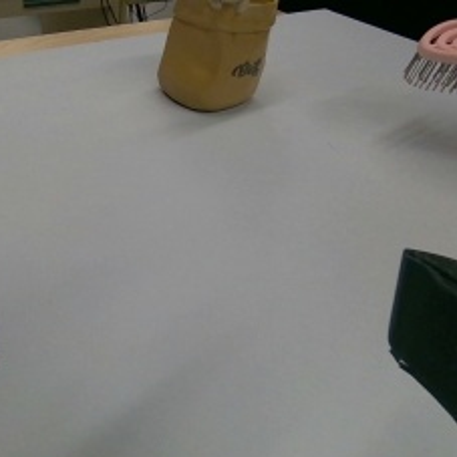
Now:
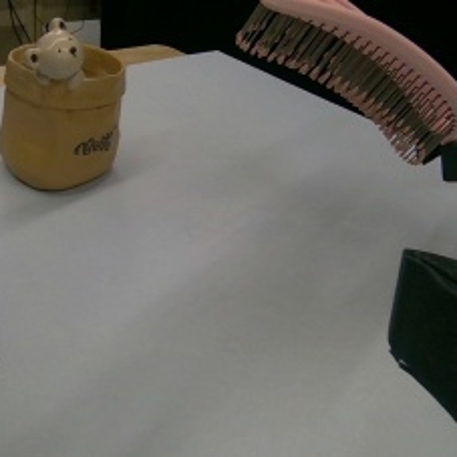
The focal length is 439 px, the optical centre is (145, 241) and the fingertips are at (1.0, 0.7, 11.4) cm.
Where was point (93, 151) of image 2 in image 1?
[246, 74]
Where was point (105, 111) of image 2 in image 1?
[260, 37]
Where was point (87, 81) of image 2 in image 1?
[252, 6]
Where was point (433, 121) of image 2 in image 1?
out of view
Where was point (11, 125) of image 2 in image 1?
[175, 52]
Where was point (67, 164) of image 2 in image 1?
[225, 84]
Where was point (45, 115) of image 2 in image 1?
[213, 38]
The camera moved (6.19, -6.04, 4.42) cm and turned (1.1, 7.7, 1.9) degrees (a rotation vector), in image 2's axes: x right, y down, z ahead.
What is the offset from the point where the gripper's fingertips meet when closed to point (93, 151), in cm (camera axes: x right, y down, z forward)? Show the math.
Same point in image 1: (246, 74)
Lens distortion: small
Without the rotation = (246, 74) rotated by (-1.1, -7.7, -1.9) degrees = (180, 85)
Shift in x = 180 - 93 = 87 px
Pixels from centre = 180 - 145 = 35 px
Depth = (focal length * move right - pixels from centre * move ahead) / shift = (439 * 6.19 - 35 * 4.42) / 87 = (2717.41 - 154.7) / 87 = 2562.71 / 87 = 29.5 cm
Right of the camera = (x - centre x) * depth / focal length = (93 - 145) * 29.5 / 439 = -3.5 cm
Down from the camera = (y - centre y) * depth / focal length = (151 - 241) * 29.5 / 439 = -6.0 cm
Offset = (right, down, depth) - fingertips = (-3.5, -6.0, 29.5) - (1.0, 0.7, 11.4) = (-4.5, -6.7, 18.1) cm
If I closed now, would that point be between the fingertips? no
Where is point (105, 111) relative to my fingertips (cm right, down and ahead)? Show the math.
Same point in image 1: (260, 37)
Lens distortion: small
Without the rotation = (260, 37) rotated by (-1.1, -7.7, -1.9) degrees = (192, 49)
Shift in x = 192 - 105 = 87 px
Pixels from centre = 192 - 145 = 47 px
Depth = (focal length * move right - pixels from centre * move ahead) / shift = (439 * 6.19 - 47 * 4.42) / 87 = (2717.41 - 207.74) / 87 = 2509.67 / 87 = 28.8 cm
Right of the camera = (x - centre x) * depth / focal length = (105 - 145) * 28.8 / 439 = -2.6 cm
Down from the camera = (y - centre y) * depth / focal length = (111 - 241) * 28.8 / 439 = -8.5 cm
Offset = (right, down, depth) - fingertips = (-2.6, -8.5, 28.8) - (1.0, 0.7, 11.4) = (-3.6, -9.2, 17.4) cm
If I closed now, would that point be between the fingertips? no
